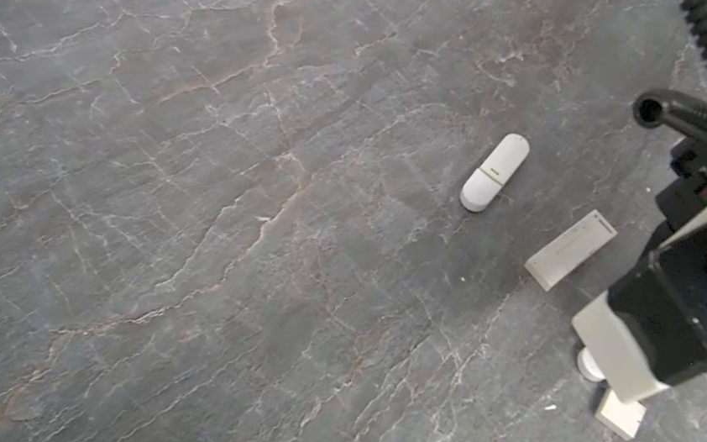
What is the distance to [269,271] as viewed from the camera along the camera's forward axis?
28.2cm

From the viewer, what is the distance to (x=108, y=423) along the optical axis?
241 mm

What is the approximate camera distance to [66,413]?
0.792 ft

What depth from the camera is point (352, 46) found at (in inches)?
14.36

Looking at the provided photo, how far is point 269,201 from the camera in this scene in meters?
0.302

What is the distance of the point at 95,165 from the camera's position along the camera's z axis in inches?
11.89

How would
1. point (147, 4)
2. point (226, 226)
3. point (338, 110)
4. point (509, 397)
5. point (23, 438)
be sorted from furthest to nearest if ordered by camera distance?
point (147, 4) > point (338, 110) > point (226, 226) > point (509, 397) > point (23, 438)

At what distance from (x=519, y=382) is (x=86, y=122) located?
259 millimetres

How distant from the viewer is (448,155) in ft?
1.082

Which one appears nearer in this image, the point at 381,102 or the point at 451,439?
the point at 451,439

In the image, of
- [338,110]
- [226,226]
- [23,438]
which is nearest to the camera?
[23,438]

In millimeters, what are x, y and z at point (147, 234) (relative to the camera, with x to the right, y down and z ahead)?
(-100, 7, 285)

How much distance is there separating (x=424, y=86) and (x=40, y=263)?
22.9 cm

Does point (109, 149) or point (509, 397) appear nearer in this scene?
point (509, 397)

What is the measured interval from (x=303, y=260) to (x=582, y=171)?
0.581ft

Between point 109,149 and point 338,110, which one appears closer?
point 109,149

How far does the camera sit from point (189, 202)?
297 millimetres

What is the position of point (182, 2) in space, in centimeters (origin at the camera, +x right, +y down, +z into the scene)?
(-10.6, -12.9, 36.8)

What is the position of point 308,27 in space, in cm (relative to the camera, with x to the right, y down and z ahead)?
(-2.7, -11.6, 36.9)

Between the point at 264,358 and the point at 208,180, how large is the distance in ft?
0.317

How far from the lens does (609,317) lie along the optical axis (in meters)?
0.159

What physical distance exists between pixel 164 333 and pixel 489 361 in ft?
0.502

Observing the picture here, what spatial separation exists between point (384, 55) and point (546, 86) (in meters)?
0.109
